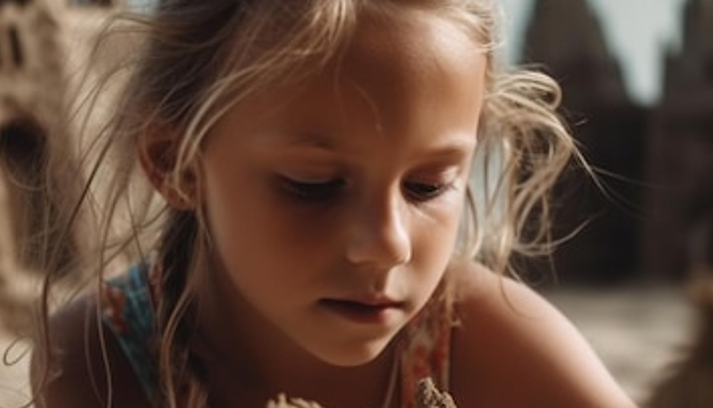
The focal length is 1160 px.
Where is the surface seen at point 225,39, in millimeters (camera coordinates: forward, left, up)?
(1830, 206, 257)

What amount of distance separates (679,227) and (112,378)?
11.1 metres

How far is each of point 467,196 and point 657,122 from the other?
36.0 feet

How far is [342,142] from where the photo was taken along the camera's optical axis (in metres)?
1.55

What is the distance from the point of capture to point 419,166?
1609mm

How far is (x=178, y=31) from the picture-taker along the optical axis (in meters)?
1.92

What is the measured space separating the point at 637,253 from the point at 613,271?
37 centimetres

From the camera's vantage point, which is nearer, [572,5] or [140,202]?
[140,202]

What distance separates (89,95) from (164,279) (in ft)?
1.19

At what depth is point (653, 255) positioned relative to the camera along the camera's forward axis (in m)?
12.8

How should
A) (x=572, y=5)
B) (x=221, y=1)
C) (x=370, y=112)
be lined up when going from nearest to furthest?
(x=370, y=112) < (x=221, y=1) < (x=572, y=5)

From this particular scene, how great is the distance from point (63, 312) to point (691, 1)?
495 inches

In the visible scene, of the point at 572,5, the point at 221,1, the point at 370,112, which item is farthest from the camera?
the point at 572,5

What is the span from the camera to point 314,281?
1635 mm

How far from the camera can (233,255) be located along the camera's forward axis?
1.73 meters

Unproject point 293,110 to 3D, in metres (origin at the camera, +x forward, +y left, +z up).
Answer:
(1.61, 0.09, 0.13)

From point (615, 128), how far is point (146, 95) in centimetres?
1219

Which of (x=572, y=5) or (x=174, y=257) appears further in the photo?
(x=572, y=5)

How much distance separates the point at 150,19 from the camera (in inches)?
78.3

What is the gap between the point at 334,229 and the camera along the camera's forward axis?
1.56 m

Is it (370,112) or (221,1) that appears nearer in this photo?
(370,112)

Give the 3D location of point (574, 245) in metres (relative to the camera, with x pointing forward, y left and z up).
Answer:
(13.53, -2.52, -0.48)

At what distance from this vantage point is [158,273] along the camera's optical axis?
2.17 metres
